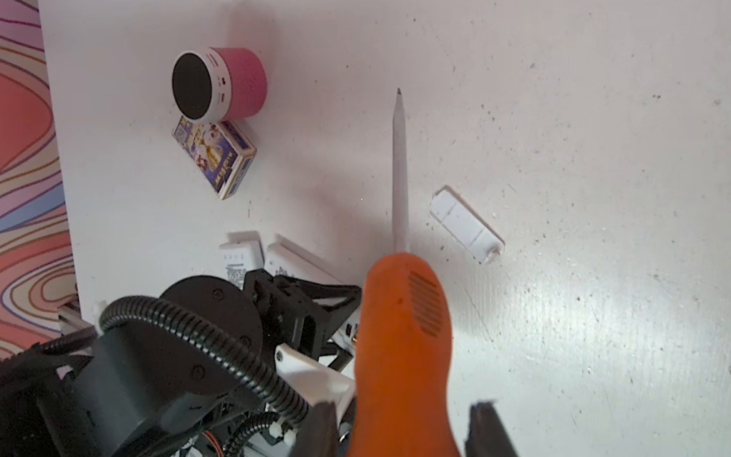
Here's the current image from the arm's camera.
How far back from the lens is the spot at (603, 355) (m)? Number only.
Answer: 0.326
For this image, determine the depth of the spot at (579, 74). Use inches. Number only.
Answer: 11.1
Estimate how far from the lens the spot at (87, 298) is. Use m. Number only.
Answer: 0.747
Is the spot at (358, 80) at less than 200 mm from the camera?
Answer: No
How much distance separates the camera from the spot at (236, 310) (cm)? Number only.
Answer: 27.2
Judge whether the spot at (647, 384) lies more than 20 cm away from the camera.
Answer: Yes
